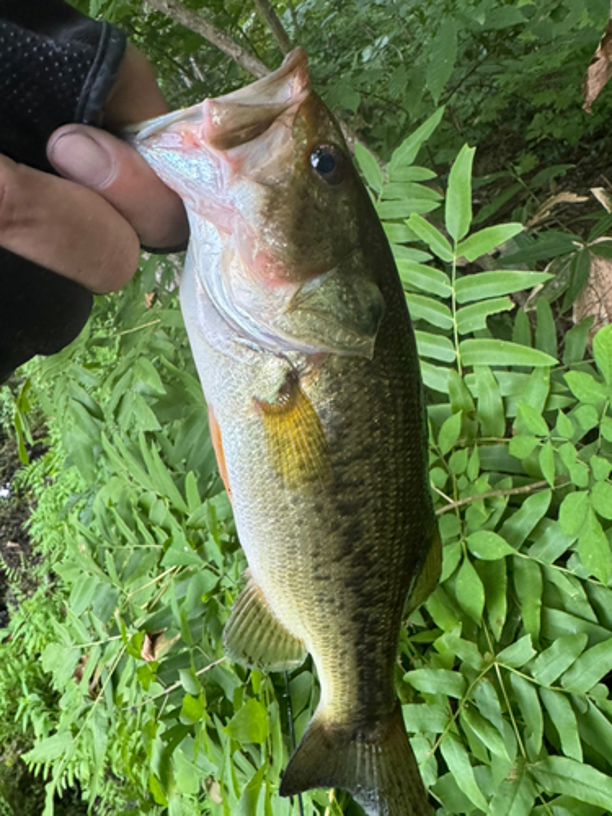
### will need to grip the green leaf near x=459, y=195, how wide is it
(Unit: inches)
0.5 inches

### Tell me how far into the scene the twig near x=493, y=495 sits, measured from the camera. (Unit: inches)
16.8 inches

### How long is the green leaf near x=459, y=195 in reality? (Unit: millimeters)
47 millimeters

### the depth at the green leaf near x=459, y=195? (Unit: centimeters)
42.1 centimeters

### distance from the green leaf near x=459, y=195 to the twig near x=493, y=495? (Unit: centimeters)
14.9 centimeters

